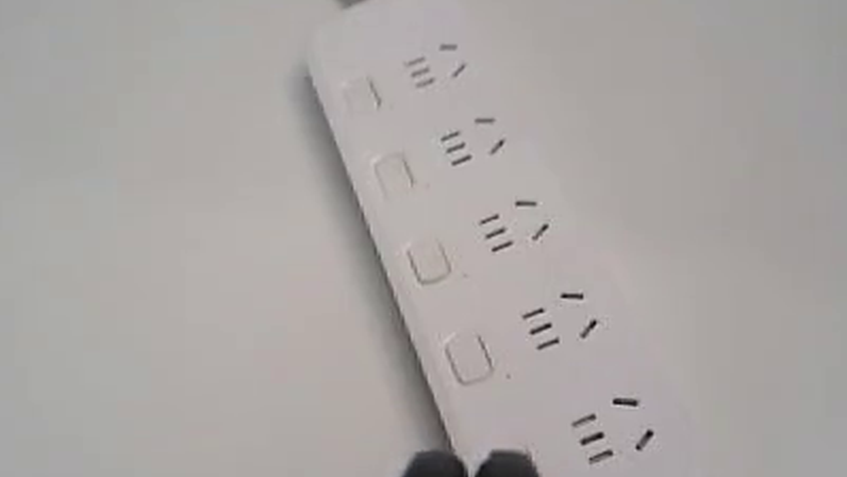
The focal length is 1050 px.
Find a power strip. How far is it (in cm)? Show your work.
Pixel: (526, 337)
Edges: (409, 329), (581, 240)
Apparent span = √((581 − 409)² + (329 − 240)²) = 194 px
Actual span ≈ 6.6 cm
Depth = focal length × actual span / apparent span = 1050 × 6.6 / 194 = 35.7 cm
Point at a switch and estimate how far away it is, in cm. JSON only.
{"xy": [469, 358], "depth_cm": 34.2}
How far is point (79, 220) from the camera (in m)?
0.441
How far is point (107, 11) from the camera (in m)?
0.507
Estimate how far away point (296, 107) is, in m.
0.452
